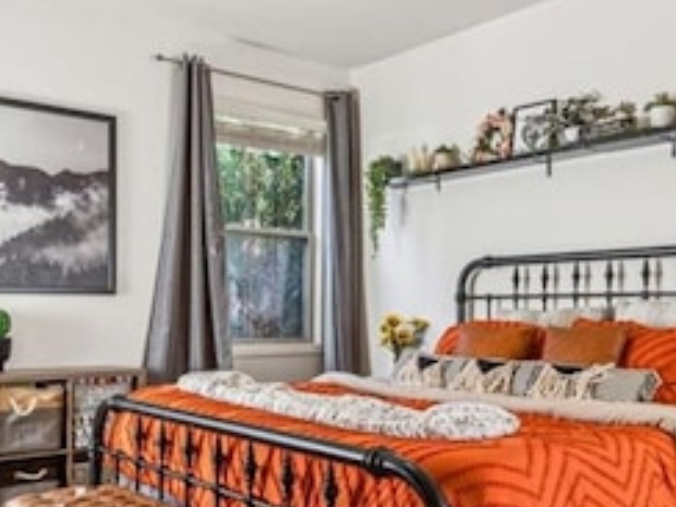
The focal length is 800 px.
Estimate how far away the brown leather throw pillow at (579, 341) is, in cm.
347.9
